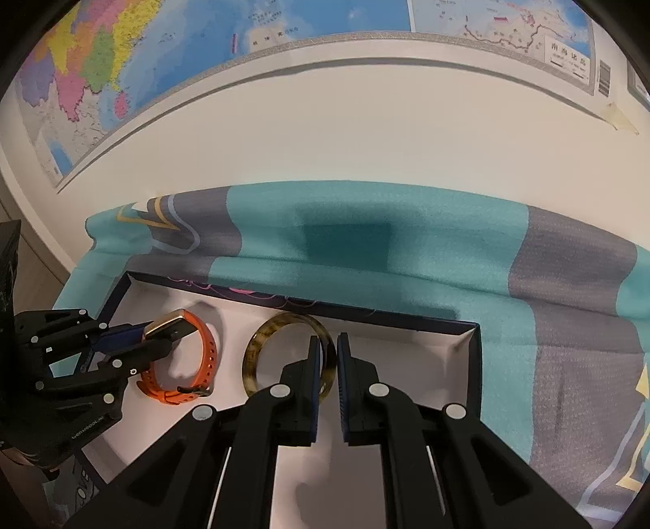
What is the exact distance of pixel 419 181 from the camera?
16.3cm

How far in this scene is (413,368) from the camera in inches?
5.20

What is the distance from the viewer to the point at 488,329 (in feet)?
0.436

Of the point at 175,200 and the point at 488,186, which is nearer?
the point at 488,186

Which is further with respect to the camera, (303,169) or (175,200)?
(175,200)

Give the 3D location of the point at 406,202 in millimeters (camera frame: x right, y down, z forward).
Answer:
(57, -56, 165)

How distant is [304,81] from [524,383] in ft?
0.777

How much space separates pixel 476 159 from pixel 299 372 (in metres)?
0.170

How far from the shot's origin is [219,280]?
0.189 meters

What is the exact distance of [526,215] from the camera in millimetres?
137

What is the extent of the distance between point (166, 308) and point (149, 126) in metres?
0.185

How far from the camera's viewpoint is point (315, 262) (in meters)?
0.223

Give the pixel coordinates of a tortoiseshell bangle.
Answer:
(260, 346)

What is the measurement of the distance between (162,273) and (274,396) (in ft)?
0.591

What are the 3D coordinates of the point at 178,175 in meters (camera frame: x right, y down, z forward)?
(-0.158, -0.114, 0.215)

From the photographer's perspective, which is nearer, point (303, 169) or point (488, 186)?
point (488, 186)

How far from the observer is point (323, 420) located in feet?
0.404

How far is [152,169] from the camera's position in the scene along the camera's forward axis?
0.214 m
